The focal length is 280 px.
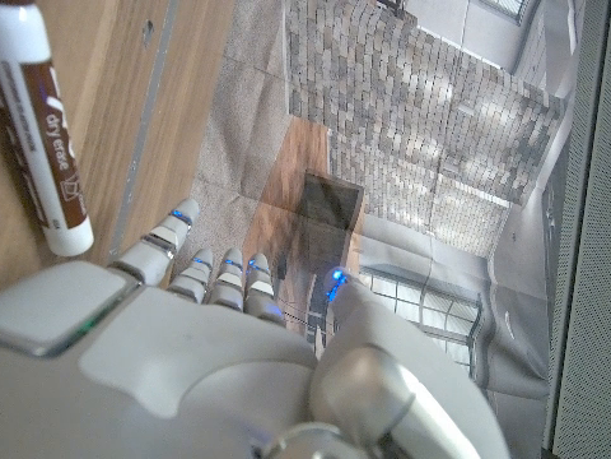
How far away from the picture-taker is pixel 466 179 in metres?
0.66

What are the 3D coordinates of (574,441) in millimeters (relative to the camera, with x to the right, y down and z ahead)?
(1043, 768, 1197)

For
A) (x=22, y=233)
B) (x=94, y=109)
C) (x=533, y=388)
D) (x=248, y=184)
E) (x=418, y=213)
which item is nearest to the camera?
(x=22, y=233)

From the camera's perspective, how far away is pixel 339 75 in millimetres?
590

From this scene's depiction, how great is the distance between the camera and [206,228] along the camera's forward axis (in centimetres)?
48.2

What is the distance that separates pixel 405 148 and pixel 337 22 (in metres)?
0.28

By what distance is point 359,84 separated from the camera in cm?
60.2

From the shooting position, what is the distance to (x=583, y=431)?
1175 mm

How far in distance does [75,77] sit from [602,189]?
172.0 centimetres

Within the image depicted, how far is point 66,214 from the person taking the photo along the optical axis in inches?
4.36

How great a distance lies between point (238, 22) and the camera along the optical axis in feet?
1.74

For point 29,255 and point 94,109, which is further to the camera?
point 94,109

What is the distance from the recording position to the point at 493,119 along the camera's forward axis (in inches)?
27.42

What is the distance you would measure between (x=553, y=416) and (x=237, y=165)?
1622 mm

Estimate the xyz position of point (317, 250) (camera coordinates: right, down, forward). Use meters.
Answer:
(0.021, 0.038, 0.546)

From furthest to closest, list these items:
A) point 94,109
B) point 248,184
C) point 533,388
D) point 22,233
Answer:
point 533,388 → point 248,184 → point 94,109 → point 22,233

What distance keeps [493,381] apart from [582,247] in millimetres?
1004

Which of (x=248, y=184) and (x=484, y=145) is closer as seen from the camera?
(x=248, y=184)

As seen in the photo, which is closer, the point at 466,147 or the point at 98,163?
the point at 98,163

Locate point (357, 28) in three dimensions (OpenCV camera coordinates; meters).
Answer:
(0.104, -0.388, 0.615)

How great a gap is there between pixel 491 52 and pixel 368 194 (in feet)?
1.52

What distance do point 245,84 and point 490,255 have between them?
61.5 cm

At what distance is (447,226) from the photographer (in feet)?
2.09
